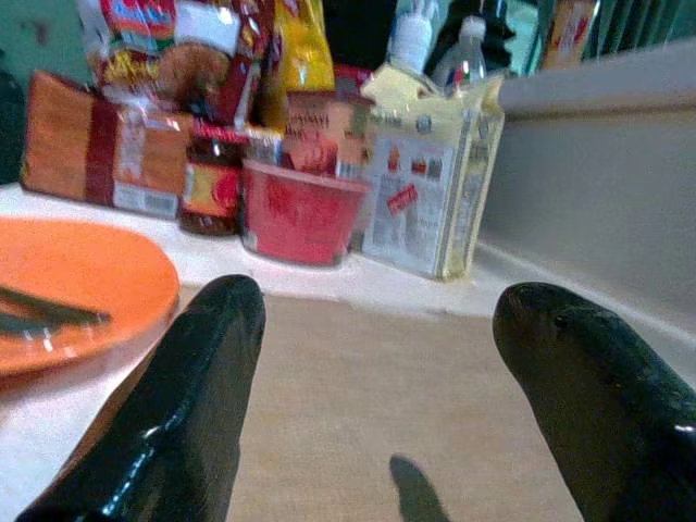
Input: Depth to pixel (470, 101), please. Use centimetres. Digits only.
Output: 44.8
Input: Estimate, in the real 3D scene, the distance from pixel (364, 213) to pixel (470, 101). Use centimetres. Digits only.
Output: 16.6
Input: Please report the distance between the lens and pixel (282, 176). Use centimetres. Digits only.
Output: 39.3
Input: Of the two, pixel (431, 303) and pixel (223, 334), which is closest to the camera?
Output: pixel (223, 334)
